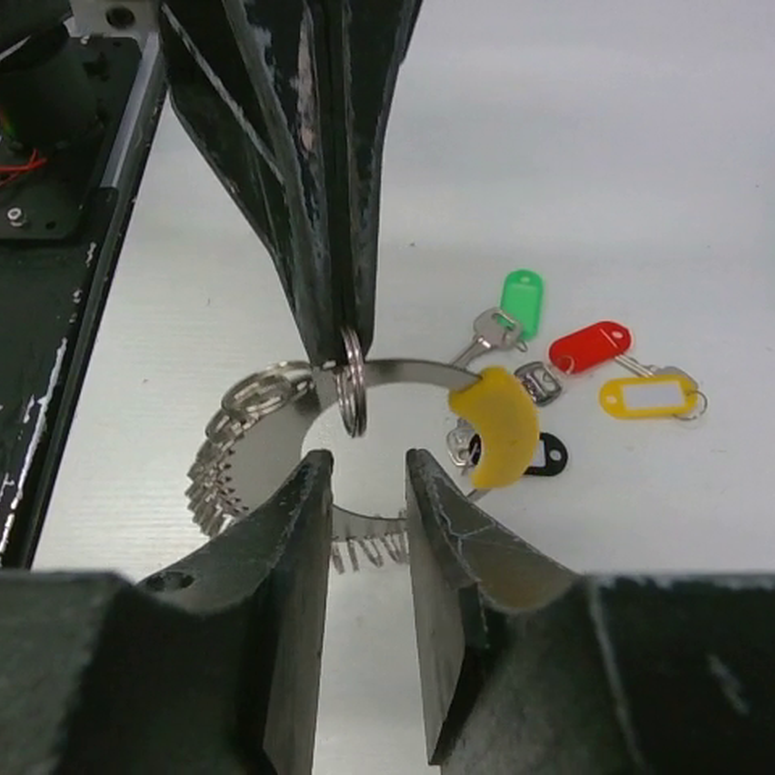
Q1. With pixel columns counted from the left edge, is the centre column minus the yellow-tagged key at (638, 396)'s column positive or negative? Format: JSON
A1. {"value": "negative"}

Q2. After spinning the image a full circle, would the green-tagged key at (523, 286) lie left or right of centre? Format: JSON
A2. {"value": "right"}

